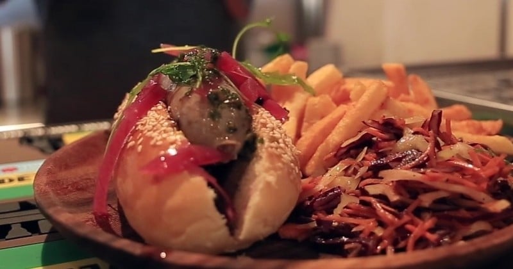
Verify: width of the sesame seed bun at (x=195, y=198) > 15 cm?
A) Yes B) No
B) No
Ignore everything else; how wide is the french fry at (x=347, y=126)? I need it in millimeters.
10 mm
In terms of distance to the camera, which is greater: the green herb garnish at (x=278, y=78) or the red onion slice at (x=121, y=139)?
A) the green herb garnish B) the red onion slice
A) the green herb garnish
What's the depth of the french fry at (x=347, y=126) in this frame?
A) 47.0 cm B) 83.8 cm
A) 47.0 cm
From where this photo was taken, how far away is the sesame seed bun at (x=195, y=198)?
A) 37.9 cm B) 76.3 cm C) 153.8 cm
A) 37.9 cm
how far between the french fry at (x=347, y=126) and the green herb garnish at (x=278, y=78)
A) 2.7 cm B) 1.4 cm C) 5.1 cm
C) 5.1 cm
